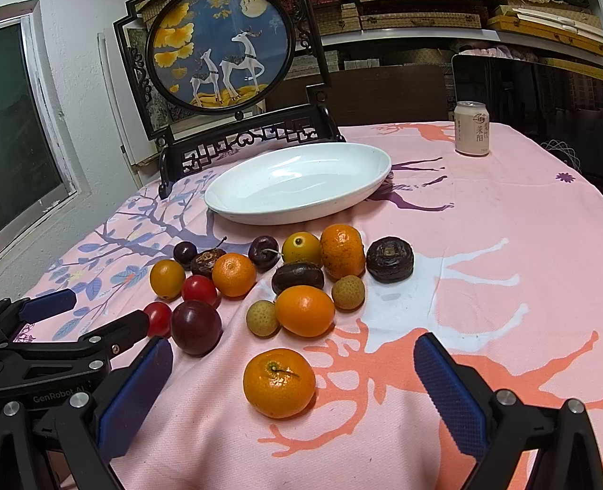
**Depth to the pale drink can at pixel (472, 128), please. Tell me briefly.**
16 inches, roughly.

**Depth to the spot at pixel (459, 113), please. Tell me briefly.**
16 inches, roughly.

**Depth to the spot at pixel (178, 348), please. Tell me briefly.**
8 inches, roughly.

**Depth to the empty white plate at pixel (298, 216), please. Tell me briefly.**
11 inches, roughly.

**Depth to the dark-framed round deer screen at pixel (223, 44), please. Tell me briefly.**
19 inches, roughly.

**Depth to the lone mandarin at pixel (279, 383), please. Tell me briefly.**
5 inches, roughly.

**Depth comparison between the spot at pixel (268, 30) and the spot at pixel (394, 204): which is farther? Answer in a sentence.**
That's the spot at pixel (268, 30).

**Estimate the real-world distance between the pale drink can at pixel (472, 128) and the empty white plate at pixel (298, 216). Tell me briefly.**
14 inches

